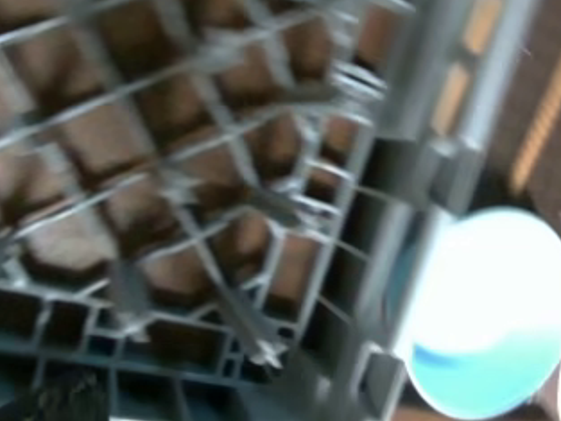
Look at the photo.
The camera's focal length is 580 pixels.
> Please report the distance between the lens and the spot at 266,249. (in inches) Roughly is fine. Tell me briefly.
The estimated depth of the spot at 266,249 from the camera is 13 inches.
> Please report the distance between the lens and the spot at 434,249. (in inches) Roughly is fine. Tell me briefly.
The estimated depth of the spot at 434,249 from the camera is 9 inches.
> Please report the distance between the lens and the spot at 273,300. (in inches) Roughly is fine. Tell me briefly.
The estimated depth of the spot at 273,300 from the camera is 13 inches.
> Please report the distance between the lens and the spot at 167,61. (in inches) Roughly is fine. Tell me briefly.
The estimated depth of the spot at 167,61 from the camera is 11 inches.
> Please report the distance between the lens and the spot at 558,149. (in inches) Roughly is fine. Tell me briefly.
The estimated depth of the spot at 558,149 from the camera is 14 inches.
> Please report the distance between the lens and the spot at 414,171. (in inches) Roughly is fine. Tell me briefly.
The estimated depth of the spot at 414,171 from the camera is 10 inches.
> What is the distance between the camera and the spot at 258,398? (in inches) Roughly is fine. Tell me briefly.
Seen from the camera, the spot at 258,398 lies at a depth of 12 inches.
